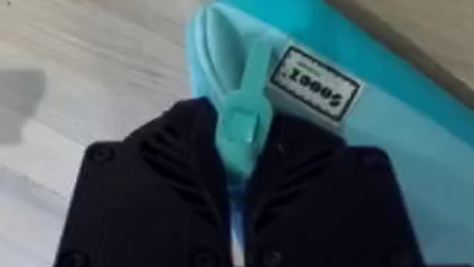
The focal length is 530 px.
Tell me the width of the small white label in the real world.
1.8 cm
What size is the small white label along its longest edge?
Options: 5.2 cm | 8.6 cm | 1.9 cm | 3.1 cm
3.1 cm
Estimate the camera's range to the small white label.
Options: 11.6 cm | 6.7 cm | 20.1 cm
20.1 cm
